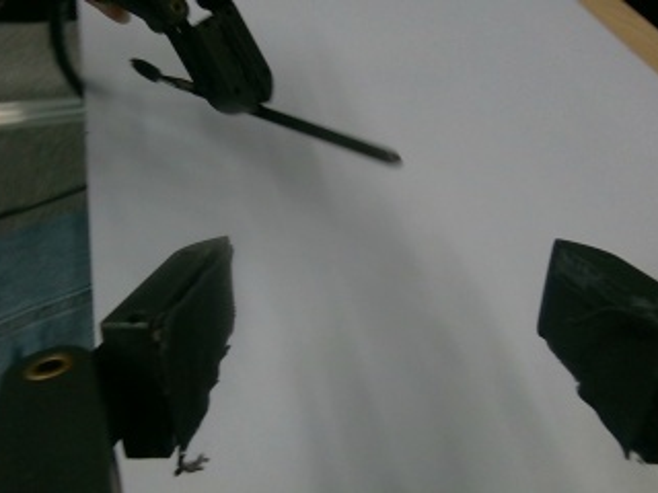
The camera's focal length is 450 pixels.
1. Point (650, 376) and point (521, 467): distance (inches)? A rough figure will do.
7
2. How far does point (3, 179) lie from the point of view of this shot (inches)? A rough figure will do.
44
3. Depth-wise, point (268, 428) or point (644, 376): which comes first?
point (644, 376)
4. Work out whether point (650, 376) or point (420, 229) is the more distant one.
point (420, 229)
